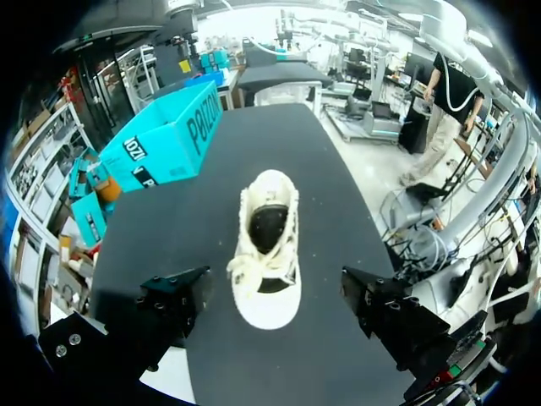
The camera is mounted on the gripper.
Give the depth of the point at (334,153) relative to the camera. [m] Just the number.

0.45

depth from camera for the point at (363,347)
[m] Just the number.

0.19

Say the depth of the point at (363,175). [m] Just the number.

1.44

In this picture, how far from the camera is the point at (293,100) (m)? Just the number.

2.24

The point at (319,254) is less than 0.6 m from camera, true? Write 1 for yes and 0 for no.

1

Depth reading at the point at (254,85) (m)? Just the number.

1.05

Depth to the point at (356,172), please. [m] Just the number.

1.46

